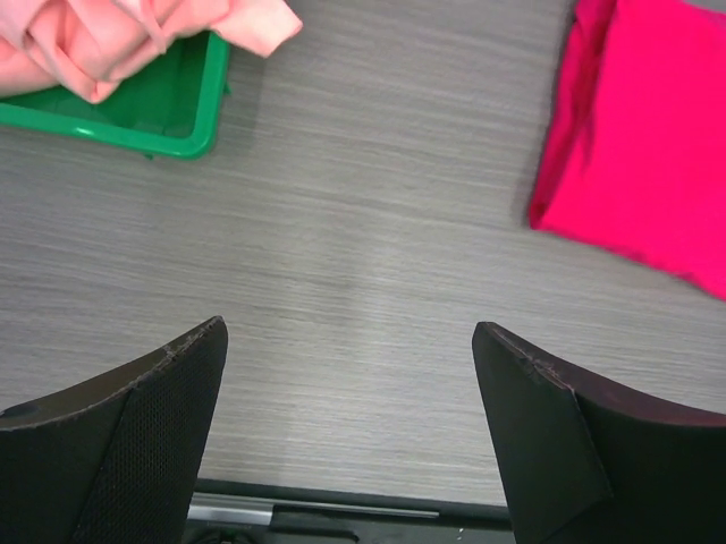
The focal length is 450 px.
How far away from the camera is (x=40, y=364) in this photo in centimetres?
31.7

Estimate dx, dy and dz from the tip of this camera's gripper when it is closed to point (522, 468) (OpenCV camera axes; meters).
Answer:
(0.042, 0.029, -0.041)

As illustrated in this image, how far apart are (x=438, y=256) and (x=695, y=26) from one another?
11.91 inches

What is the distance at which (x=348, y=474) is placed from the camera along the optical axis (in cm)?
35.0

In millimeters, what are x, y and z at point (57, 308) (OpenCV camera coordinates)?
(-222, 25, 319)

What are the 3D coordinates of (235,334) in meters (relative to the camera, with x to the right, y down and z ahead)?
(-0.098, 0.046, 0.337)

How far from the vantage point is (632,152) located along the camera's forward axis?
1.216ft

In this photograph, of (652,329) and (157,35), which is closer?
(157,35)

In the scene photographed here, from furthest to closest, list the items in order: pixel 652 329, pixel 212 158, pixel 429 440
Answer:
pixel 652 329 > pixel 429 440 > pixel 212 158

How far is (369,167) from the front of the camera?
1.154 ft

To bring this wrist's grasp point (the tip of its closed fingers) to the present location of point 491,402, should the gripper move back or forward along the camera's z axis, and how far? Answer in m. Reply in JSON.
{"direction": "back", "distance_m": 0.018}

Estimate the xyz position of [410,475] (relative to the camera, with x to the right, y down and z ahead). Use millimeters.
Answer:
(37, 162, 357)

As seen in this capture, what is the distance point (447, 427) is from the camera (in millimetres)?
361

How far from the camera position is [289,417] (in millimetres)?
343

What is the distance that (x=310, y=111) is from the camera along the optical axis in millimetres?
345

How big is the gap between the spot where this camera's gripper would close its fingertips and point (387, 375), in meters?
0.21

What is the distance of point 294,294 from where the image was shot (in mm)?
344

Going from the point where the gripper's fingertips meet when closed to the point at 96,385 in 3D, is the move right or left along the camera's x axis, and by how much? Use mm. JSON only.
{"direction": "left", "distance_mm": 51}

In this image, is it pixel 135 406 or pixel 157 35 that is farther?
pixel 157 35

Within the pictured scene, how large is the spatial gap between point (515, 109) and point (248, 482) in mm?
368

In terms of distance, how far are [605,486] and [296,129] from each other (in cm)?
32.2

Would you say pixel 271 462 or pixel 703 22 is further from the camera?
pixel 703 22

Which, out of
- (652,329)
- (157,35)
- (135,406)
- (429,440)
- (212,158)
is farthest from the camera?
(652,329)

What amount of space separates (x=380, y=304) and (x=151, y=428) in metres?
0.27

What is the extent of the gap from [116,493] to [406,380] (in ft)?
0.96

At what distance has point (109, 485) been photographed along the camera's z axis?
0.08 metres

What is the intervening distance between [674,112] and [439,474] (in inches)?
14.39
